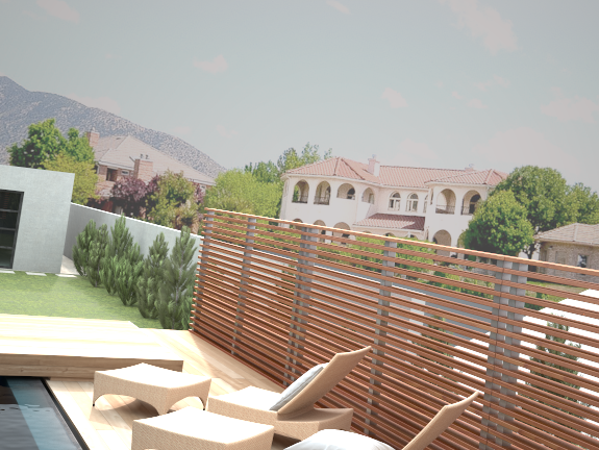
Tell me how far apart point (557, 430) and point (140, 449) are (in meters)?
2.87

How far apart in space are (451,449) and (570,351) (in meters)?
1.54

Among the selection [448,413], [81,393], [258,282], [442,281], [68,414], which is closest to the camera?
[448,413]

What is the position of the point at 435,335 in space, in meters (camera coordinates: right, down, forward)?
(1.08, 0.86, 7.37)

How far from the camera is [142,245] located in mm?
22249

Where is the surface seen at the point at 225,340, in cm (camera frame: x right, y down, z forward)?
(-94, 146, 1217)

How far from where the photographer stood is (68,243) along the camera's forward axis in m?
31.7

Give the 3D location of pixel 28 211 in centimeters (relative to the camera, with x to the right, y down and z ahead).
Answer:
(-740, -39, 2570)

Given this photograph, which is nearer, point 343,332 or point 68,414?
point 68,414

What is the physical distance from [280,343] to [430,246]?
316 cm

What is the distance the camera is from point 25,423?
24.8ft

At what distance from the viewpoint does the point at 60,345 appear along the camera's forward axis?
9.71 m

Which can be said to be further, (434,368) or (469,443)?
(434,368)

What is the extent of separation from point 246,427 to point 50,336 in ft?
12.7

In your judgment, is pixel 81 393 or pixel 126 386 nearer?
pixel 126 386

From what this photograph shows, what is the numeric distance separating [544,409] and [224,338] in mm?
6319

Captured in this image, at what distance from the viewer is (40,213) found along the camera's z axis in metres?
25.8

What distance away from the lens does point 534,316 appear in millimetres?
6251

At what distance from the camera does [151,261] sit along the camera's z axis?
18.9 m

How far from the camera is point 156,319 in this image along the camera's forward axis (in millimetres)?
18872

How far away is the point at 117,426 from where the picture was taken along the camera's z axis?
305 inches

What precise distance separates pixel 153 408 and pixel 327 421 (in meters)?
1.79

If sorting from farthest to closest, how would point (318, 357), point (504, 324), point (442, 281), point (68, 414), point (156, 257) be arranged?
point (156, 257) → point (318, 357) → point (68, 414) → point (442, 281) → point (504, 324)
